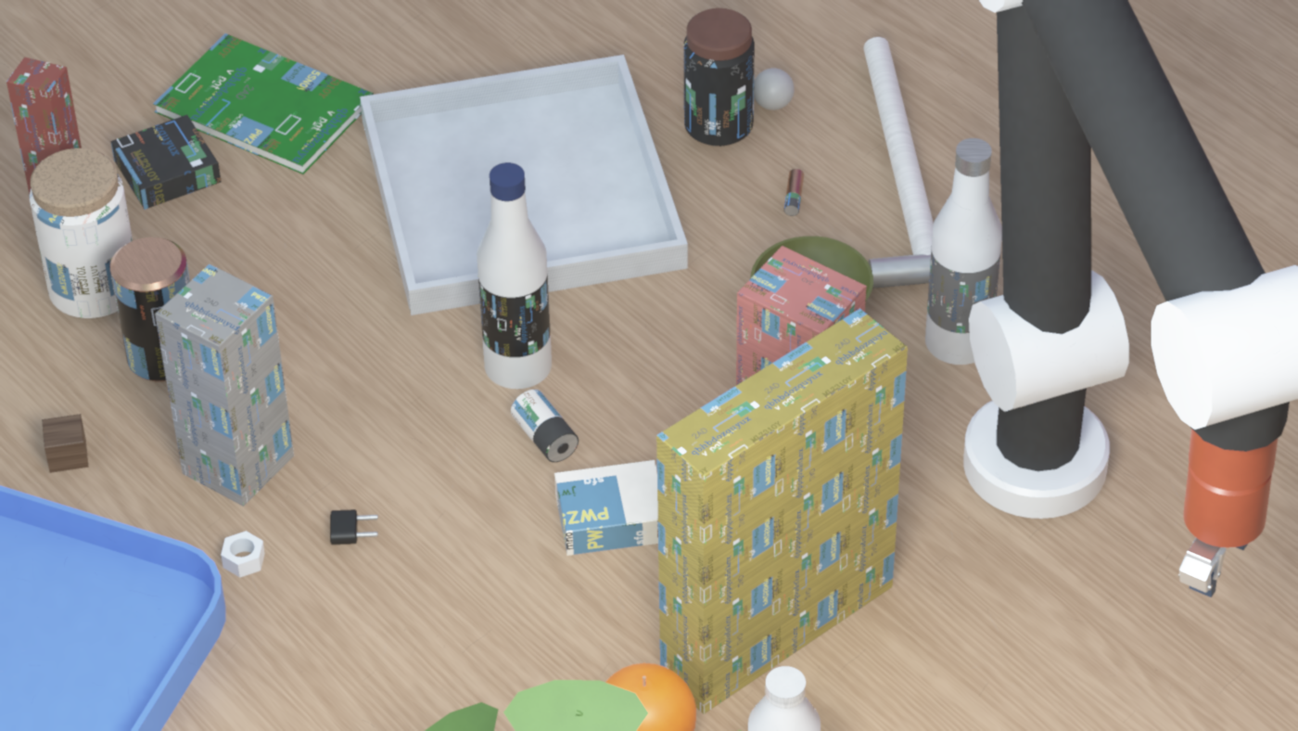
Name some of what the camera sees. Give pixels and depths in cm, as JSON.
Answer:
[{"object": "book", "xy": [263, 103], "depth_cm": 319.9}]

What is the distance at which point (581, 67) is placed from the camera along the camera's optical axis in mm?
3200

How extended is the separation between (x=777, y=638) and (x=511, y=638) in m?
0.223

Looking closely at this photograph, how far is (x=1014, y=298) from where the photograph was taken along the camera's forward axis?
2718mm

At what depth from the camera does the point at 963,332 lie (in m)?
2.938

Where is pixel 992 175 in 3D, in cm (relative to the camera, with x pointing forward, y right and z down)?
(313.4, 32.2, -17.8)

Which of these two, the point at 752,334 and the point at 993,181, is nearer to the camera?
the point at 752,334

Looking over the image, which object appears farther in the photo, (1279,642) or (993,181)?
(993,181)

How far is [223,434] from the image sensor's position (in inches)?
110.39

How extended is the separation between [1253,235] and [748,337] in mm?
540

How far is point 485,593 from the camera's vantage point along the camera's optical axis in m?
2.794

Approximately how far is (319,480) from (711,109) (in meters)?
0.539

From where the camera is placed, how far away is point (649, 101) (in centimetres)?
321.1

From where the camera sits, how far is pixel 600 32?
328.2 cm

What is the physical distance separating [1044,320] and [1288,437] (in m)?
0.317

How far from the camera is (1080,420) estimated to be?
2817mm

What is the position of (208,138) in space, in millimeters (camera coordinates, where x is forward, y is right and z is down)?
(3183, -419, -216)
